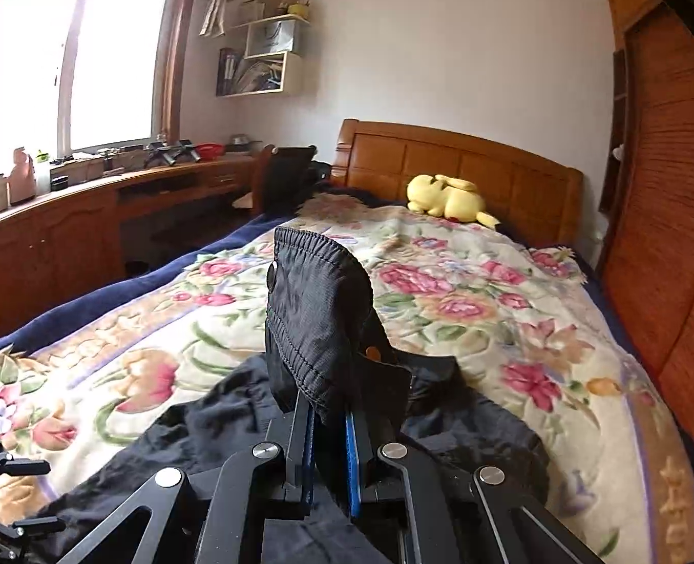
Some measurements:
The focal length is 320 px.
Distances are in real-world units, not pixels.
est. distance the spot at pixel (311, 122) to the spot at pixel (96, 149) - 126.3 cm.
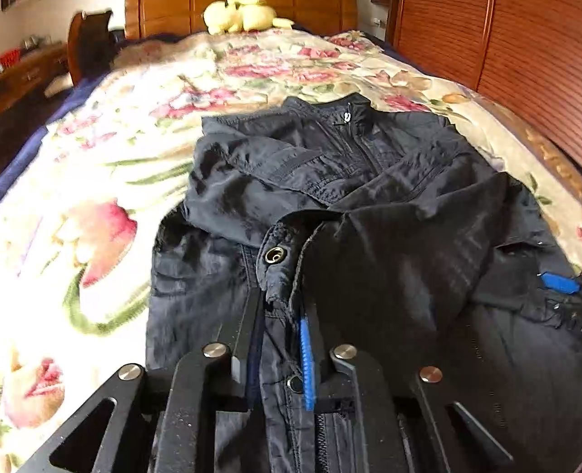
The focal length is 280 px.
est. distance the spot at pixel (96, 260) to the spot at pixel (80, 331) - 8.0 cm.
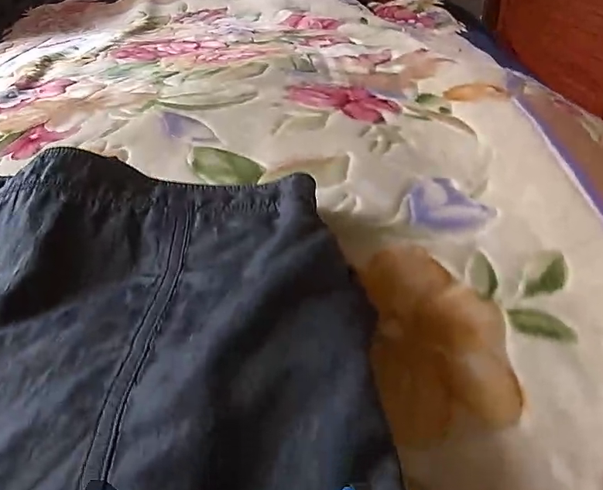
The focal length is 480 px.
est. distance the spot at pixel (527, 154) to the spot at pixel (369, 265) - 27.9 cm.
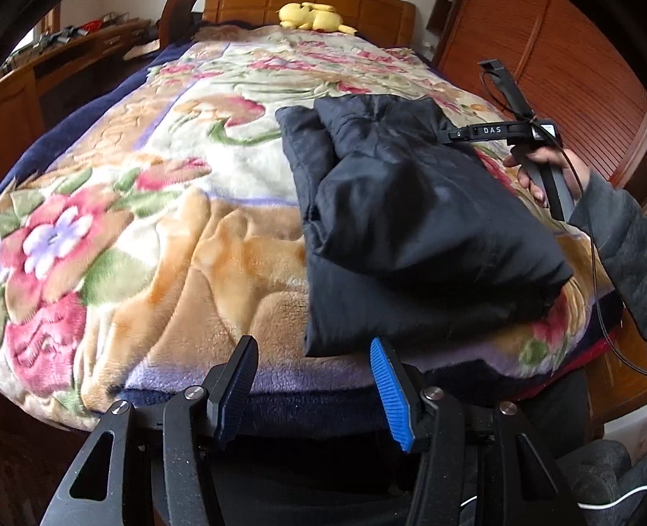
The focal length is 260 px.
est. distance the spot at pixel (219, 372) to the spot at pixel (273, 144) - 27.2 cm.
